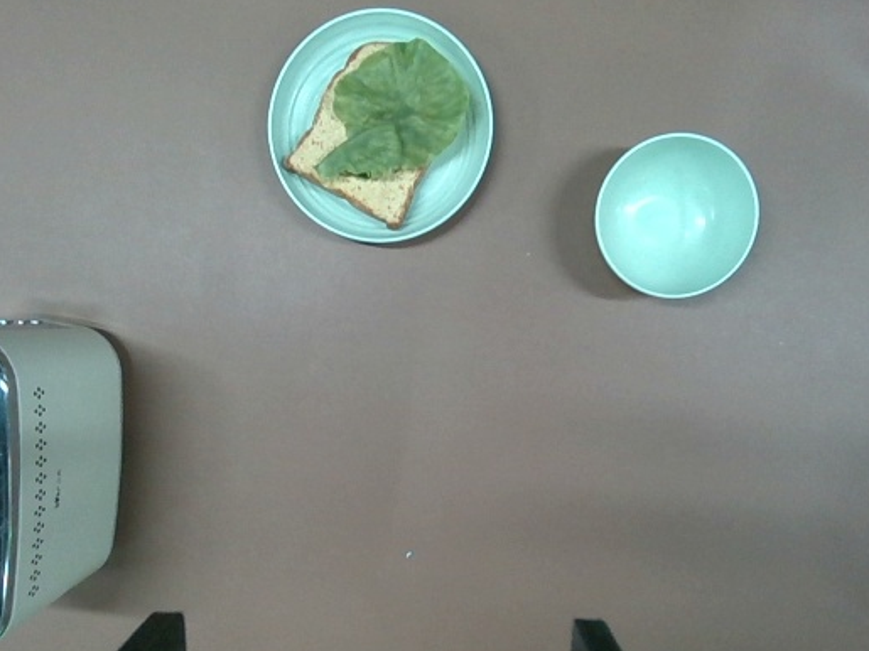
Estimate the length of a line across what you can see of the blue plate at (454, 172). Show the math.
Actual size ≈ 19.7 cm
Edges: (269, 125), (491, 125)
Size in pixels = 491 - 269 = 222 px
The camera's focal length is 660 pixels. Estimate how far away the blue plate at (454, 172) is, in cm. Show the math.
Depth = focal length * actual size / size in pixels = 660 * 19.7 / 222 = 58.6 cm
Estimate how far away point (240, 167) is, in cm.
60.3
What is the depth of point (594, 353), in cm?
61.1
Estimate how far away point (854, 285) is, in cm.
59.2
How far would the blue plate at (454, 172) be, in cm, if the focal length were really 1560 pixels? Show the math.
Depth = focal length * actual size / size in pixels = 1560 * 19.7 / 222 = 138.4 cm
